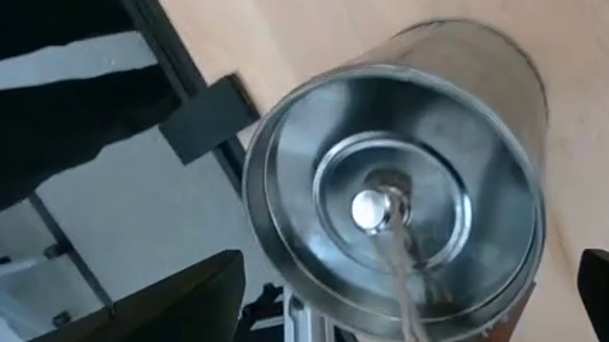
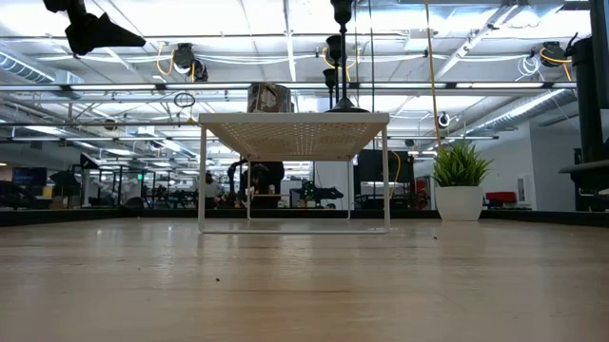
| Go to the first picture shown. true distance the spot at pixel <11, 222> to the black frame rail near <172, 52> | 200.0 cm |
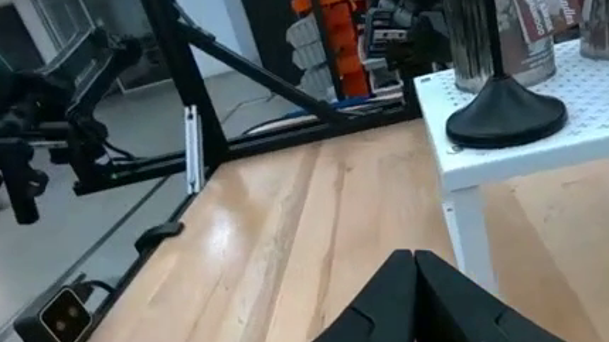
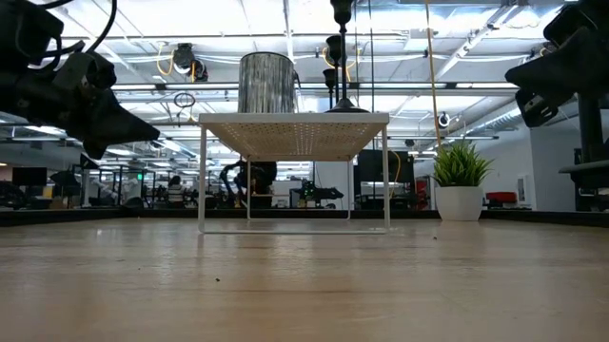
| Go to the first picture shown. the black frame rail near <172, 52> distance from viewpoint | 23.2 cm |
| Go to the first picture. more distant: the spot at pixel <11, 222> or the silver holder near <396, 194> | The spot at pixel <11, 222> |
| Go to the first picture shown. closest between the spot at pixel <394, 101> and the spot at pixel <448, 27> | The spot at pixel <394, 101> |
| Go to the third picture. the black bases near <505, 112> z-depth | 28.1 cm |
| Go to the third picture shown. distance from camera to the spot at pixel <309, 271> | 48.9 cm |
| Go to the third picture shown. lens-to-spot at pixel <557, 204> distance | 45.2 cm |
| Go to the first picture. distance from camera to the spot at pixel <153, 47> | 23.2 cm |
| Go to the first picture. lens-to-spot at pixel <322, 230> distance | 12.2 cm |
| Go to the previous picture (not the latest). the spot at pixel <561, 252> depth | 38.7 cm |
